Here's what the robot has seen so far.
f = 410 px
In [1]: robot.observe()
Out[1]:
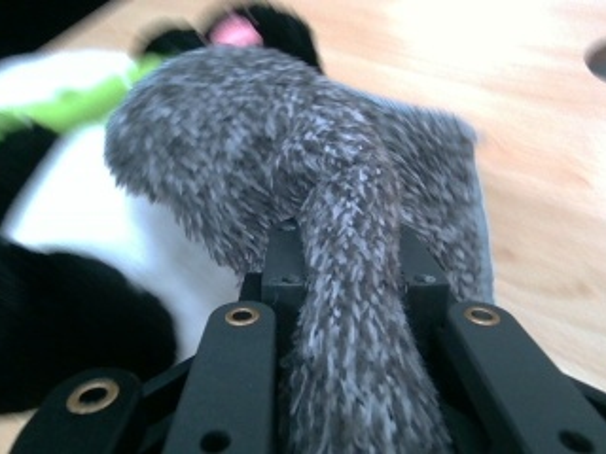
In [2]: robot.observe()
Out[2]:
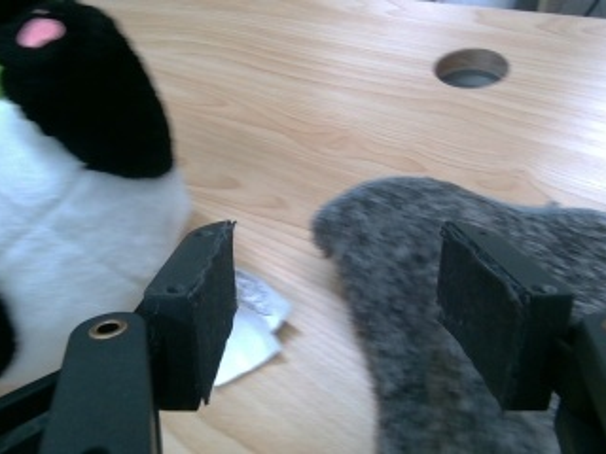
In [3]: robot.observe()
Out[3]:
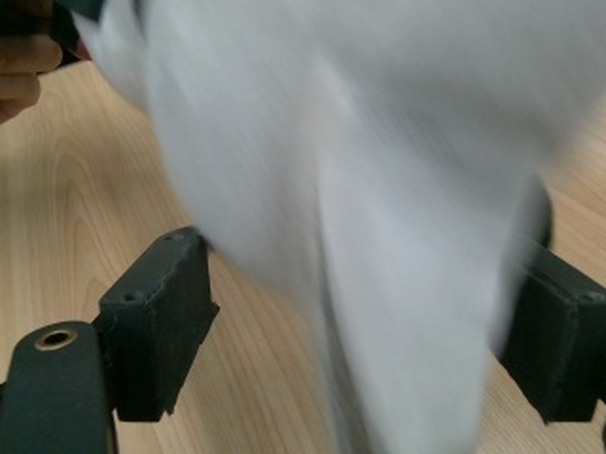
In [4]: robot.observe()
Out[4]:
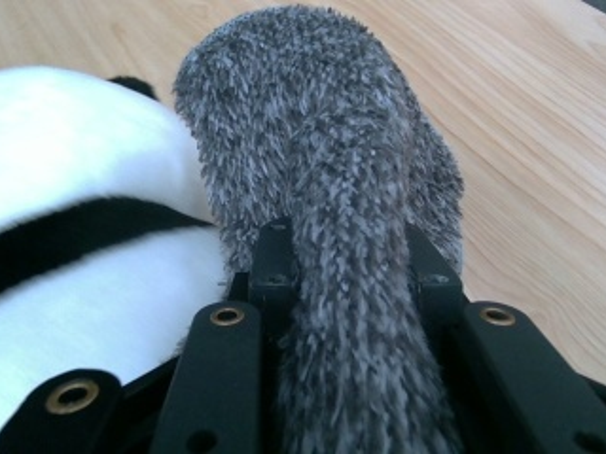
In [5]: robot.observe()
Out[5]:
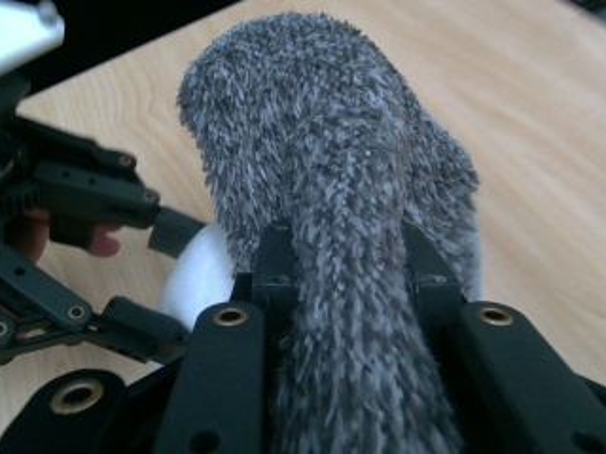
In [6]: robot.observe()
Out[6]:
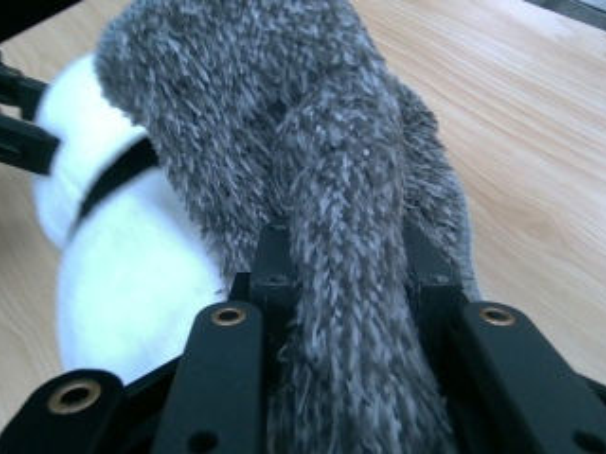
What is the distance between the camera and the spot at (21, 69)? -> about 15.8 inches
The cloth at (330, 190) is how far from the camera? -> about 3.3 inches
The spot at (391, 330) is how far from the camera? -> about 2.7 inches
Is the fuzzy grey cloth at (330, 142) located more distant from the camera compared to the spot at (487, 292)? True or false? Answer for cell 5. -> false
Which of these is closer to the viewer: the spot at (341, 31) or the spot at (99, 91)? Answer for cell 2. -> the spot at (99, 91)
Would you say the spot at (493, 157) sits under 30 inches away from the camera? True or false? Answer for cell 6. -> true
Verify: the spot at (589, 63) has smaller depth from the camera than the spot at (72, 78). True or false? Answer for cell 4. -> false
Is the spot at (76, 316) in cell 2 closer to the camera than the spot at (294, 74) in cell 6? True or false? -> false
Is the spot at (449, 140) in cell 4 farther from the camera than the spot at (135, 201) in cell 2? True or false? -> true
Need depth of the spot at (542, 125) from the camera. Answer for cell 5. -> about 11.4 inches
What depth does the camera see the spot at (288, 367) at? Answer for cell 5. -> about 2.9 inches
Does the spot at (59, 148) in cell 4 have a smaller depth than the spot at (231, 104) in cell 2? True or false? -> true
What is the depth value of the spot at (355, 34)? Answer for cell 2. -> about 13.6 inches
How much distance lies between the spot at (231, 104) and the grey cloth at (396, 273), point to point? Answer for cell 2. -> about 8.2 inches
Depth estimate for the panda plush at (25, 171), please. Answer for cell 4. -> about 5.3 inches
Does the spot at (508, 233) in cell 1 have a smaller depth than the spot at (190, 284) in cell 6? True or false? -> false
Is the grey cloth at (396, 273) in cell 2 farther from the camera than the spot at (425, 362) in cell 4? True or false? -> true
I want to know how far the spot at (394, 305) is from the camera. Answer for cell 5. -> about 2.9 inches
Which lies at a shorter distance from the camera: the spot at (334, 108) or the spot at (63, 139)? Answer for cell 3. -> the spot at (334, 108)
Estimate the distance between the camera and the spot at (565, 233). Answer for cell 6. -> about 9.3 inches
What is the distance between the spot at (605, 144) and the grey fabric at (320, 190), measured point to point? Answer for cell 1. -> about 8.1 inches
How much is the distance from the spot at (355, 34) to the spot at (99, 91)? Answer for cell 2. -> about 10.1 inches
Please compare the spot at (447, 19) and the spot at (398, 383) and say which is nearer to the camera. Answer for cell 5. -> the spot at (398, 383)
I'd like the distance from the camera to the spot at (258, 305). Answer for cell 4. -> about 3.0 inches
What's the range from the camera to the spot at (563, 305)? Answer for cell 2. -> about 2.7 inches
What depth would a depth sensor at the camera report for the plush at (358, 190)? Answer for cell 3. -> about 2.8 inches
